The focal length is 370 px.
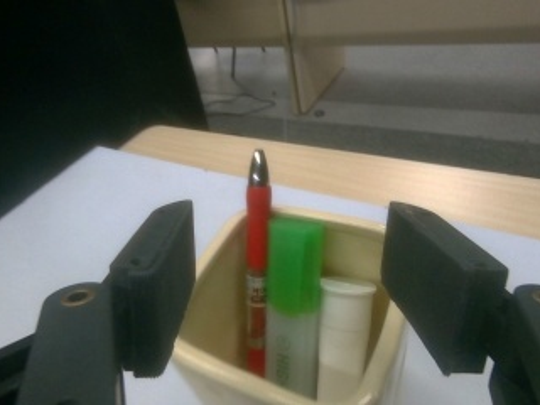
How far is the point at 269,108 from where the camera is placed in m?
1.94

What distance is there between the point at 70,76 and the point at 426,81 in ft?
5.32

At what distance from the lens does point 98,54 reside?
4.003ft

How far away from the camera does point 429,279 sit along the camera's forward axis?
0.08 m

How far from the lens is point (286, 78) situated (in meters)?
2.12

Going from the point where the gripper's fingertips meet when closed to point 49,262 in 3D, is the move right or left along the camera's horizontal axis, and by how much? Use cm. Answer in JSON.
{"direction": "left", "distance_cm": 21.5}

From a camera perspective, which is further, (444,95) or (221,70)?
(221,70)

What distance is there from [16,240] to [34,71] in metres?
0.92

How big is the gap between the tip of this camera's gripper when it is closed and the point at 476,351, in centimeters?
5.8

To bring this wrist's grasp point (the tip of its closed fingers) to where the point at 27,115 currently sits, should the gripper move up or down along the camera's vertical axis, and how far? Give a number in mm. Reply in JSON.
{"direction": "up", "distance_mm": 268}

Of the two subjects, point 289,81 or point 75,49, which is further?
point 289,81

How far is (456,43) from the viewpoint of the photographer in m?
1.37

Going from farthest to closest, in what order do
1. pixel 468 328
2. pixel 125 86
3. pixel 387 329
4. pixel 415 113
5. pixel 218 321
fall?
pixel 415 113
pixel 125 86
pixel 218 321
pixel 387 329
pixel 468 328

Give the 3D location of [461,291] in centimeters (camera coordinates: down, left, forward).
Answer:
(1.7, -3.6, 7.1)

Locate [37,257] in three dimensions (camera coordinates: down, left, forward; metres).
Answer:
(0.054, 0.228, 0.349)

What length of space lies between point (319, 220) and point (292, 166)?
26.3 cm

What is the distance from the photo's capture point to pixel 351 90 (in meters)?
1.94

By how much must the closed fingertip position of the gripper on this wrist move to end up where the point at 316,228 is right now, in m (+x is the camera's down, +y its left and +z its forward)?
(0.005, -0.016, 0.048)

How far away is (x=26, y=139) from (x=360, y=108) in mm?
1399

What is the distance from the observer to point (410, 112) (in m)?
1.69

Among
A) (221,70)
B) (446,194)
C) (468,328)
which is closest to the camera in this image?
(468,328)

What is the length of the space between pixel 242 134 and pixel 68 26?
0.87 metres

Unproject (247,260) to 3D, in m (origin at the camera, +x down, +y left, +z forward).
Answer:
(0.027, 0.011, 0.168)

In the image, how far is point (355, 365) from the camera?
0.17 m

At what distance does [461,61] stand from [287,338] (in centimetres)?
223.4

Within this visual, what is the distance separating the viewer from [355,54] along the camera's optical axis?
2.28m
